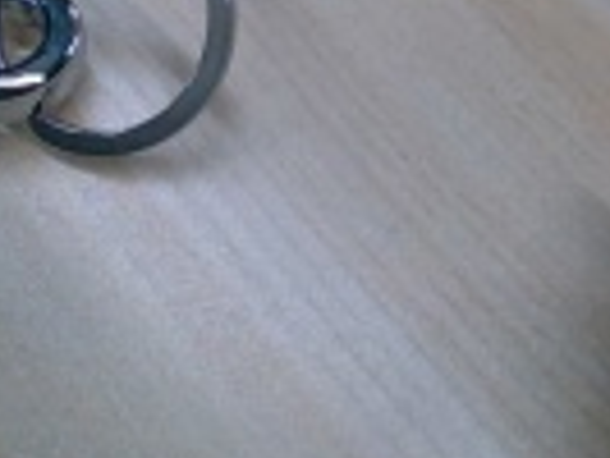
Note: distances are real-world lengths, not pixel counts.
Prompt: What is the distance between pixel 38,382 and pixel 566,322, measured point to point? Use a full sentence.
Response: The real-world distance between pixel 38,382 and pixel 566,322 is approximately 5.4 centimeters.

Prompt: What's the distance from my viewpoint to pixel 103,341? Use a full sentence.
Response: From the lens, pixel 103,341 is about 10.3 centimeters away.

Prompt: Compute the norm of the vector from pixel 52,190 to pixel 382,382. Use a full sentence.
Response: The distance of pixel 52,190 from pixel 382,382 is about 4.1 centimeters.

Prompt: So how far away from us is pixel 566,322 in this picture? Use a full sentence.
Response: Pixel 566,322 sits 10.8 centimeters from the camera.

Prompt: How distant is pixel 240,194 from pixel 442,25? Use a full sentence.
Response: Measured point to point, pixel 442,25 and pixel 240,194 are 3.3 centimeters apart.

